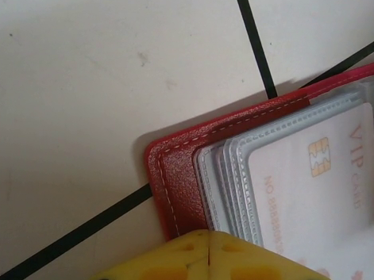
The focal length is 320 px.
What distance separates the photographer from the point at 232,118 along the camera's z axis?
0.091 metres

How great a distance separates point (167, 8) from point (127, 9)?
0.011m

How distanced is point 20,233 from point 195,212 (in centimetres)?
4.4

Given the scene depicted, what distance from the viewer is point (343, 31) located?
0.365 feet

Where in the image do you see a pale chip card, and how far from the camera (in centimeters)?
(323, 179), 10.0 centimeters

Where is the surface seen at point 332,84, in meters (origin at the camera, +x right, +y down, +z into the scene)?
(0.051, -0.020, 0.107)

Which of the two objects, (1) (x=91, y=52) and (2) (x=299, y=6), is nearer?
(1) (x=91, y=52)

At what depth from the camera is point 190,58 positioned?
0.282 ft

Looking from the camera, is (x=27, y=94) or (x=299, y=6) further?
(x=299, y=6)

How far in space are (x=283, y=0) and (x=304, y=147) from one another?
4.7 centimetres

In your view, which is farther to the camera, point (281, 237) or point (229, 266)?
point (281, 237)

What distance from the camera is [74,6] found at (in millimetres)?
71

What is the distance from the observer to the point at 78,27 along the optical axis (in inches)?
2.83

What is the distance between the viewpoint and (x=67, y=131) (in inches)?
2.95

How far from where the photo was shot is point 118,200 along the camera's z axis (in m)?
0.083

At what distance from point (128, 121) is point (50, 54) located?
0.024 metres

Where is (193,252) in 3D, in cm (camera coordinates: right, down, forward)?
(0.2, 2.8, 7.8)

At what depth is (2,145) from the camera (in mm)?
69
